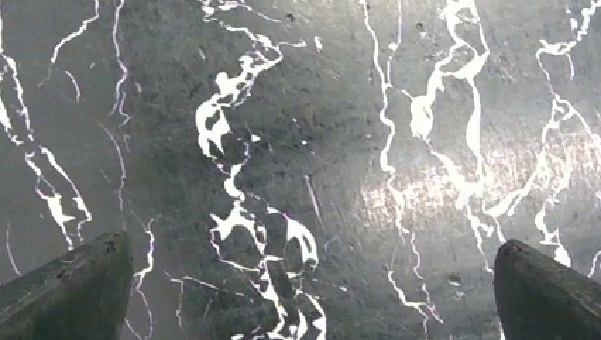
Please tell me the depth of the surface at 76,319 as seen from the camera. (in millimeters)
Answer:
That's 119 mm.
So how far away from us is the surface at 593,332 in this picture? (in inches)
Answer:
Looks like 3.7 in.
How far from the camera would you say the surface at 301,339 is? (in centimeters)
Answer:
Around 33.0 cm.
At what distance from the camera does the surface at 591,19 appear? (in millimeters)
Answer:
The camera is 300 mm from the surface at 591,19.
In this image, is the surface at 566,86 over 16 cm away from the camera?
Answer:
yes
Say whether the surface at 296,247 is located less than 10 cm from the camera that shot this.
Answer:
no
